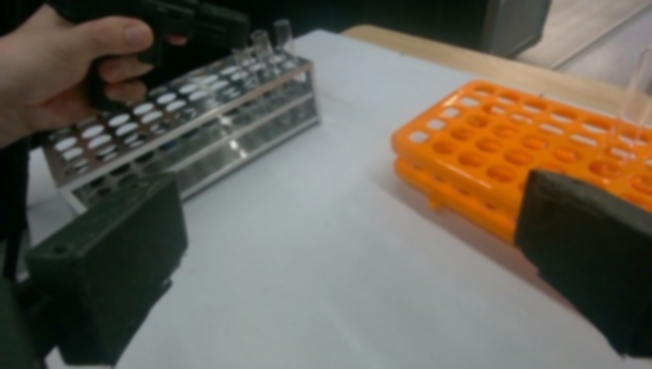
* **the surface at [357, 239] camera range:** 0.261 m
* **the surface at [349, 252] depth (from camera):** 0.253 m
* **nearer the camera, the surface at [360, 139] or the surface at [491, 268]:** the surface at [491, 268]
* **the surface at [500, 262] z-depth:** 0.230 m
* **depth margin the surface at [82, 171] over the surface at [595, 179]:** 0.046 m
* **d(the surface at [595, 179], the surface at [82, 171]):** 0.359 m
